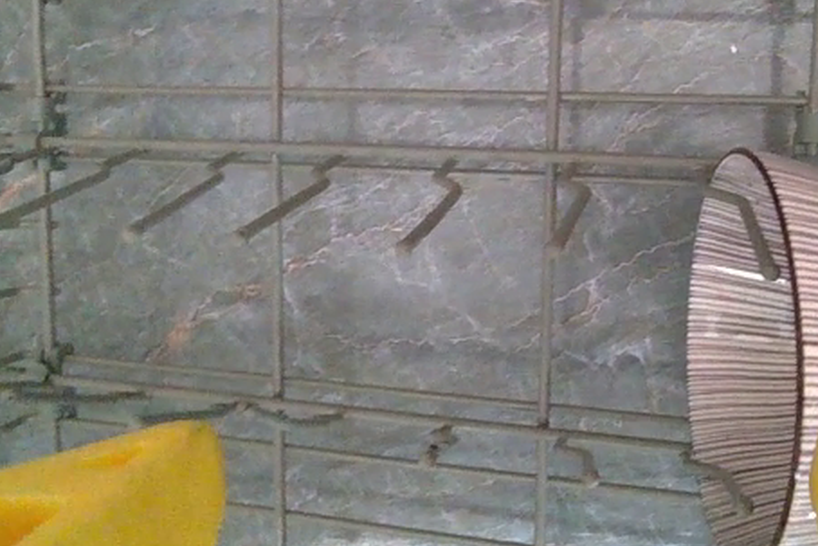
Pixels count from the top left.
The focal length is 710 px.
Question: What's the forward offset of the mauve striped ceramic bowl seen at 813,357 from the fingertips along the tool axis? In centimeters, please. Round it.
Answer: roughly 4 cm

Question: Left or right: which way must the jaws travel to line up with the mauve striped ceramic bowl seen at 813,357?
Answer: right

